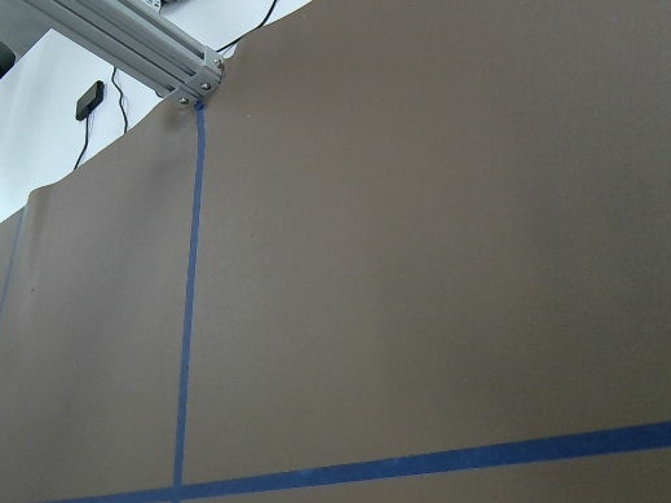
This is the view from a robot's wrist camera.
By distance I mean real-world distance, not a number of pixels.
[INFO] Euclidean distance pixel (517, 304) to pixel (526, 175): 0.075 m
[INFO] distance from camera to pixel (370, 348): 0.369 m
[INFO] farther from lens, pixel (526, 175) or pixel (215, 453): pixel (215, 453)
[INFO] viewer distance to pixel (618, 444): 0.267 m
